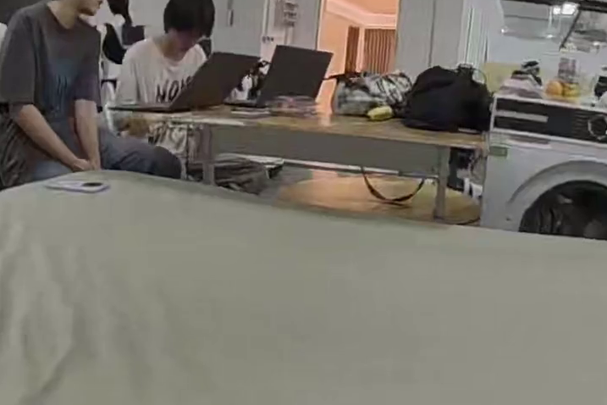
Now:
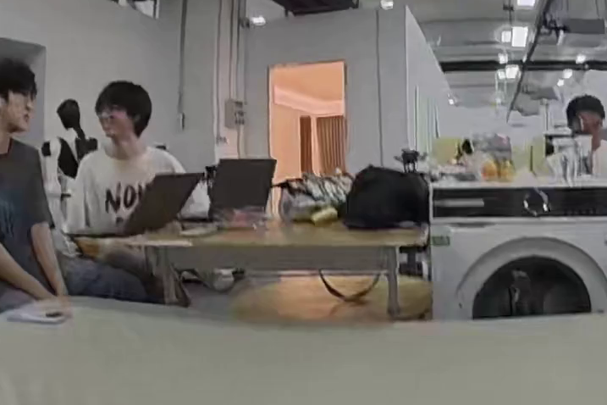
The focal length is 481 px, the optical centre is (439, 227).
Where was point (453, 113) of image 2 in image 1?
[503, 42]
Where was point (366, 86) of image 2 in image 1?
[421, 2]
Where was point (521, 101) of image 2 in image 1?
[573, 39]
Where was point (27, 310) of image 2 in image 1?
[64, 179]
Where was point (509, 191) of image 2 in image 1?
[574, 112]
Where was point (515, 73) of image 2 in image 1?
[571, 10]
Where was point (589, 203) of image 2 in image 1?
out of view
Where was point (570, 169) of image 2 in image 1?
out of view
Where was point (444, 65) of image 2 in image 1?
out of view
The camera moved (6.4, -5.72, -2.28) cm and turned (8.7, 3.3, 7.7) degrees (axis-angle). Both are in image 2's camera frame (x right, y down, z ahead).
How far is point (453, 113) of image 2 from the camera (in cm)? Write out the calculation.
Same point in image 1: (503, 42)
Lens distortion: too large to triangulate
Depth ≈ 773.7 cm
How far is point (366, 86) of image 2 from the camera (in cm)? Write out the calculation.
Same point in image 1: (421, 2)
Lens distortion: too large to triangulate
Depth ≈ 615.1 cm
